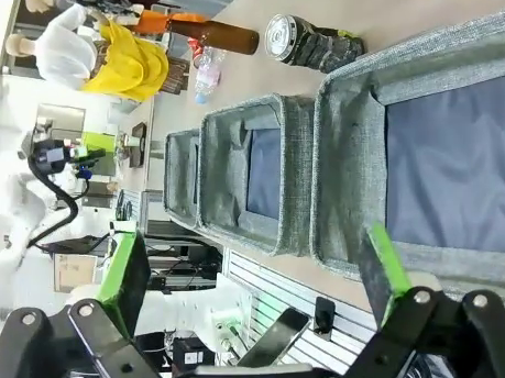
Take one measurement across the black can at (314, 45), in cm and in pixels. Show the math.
Actual span: about 5.2 cm
Edge pixels: (308, 67), (320, 27)
Apparent span = sqrt((320 - 308)^2 + (67 - 27)^2) = 42 px
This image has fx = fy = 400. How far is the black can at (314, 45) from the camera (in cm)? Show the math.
Depth = focal length * actual span / apparent span = 400 * 5.2 / 42 = 49.5 cm
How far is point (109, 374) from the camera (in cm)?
7.9
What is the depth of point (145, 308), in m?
0.92
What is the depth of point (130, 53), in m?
2.43
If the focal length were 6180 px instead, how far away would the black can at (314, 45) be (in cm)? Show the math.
Depth = focal length * actual span / apparent span = 6180 * 5.2 / 42 = 765.1 cm
